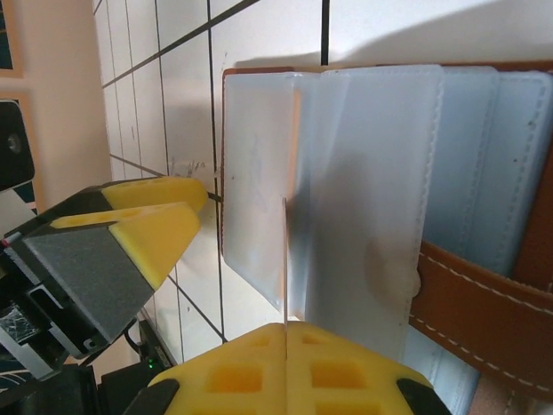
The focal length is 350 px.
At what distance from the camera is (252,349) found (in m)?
0.075

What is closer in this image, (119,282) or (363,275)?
(363,275)

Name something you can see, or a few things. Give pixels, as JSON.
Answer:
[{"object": "card", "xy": [285, 263]}]

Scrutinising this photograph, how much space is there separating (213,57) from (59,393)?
13.40 inches

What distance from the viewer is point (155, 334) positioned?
1.465 ft

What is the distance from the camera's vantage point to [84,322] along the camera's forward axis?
0.542 feet

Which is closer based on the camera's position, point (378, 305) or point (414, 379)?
point (414, 379)

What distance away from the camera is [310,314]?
0.425 feet

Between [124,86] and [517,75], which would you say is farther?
[124,86]

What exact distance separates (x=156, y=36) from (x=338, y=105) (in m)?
0.237

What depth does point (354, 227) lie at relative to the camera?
10.3cm

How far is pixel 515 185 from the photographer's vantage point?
0.073 m

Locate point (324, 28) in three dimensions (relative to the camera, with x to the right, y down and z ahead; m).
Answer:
(0.017, -0.063, 0.123)

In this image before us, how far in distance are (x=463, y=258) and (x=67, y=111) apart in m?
0.618

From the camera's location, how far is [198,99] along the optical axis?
0.741 ft

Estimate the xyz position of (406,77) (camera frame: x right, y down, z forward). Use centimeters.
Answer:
(3.1, -3.1, 8.2)

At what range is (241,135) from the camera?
0.157 meters

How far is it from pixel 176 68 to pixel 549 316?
255mm
